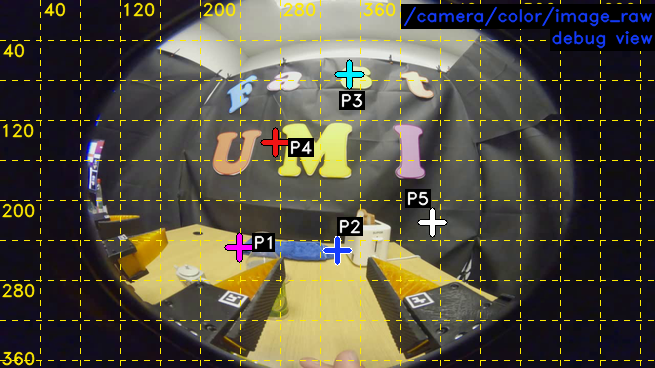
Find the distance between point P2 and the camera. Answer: About 26.5 inches
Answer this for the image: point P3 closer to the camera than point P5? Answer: No
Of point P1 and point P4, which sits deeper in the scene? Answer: Point P4
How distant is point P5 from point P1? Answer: About 34.6 inches
